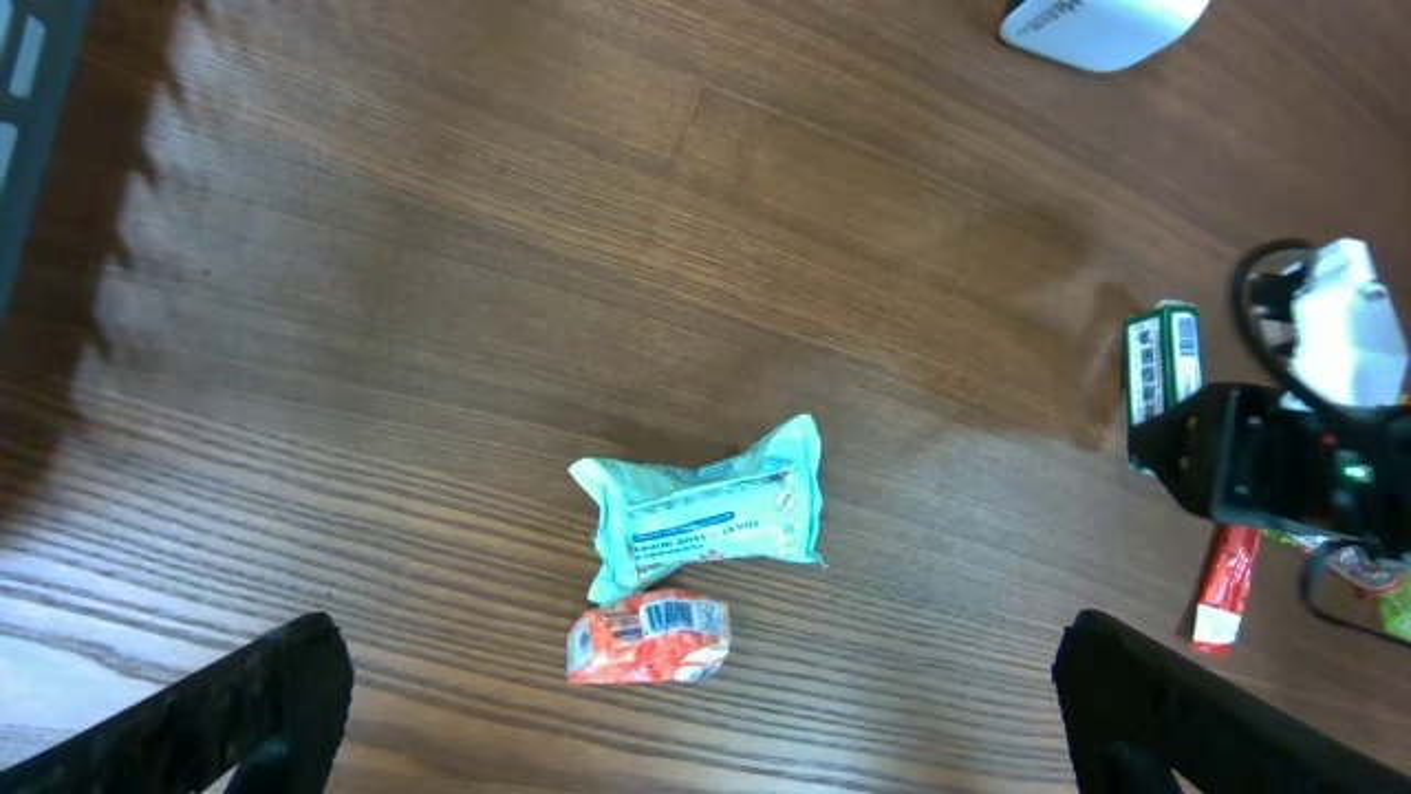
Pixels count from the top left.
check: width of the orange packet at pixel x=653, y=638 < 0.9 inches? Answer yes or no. no
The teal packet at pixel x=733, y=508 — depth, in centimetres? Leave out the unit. 33.5
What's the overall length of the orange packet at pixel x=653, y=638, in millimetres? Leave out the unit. 74
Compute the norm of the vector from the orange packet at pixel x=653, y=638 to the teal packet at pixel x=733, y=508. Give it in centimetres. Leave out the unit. 7.0
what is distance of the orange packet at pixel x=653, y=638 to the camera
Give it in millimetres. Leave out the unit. 330
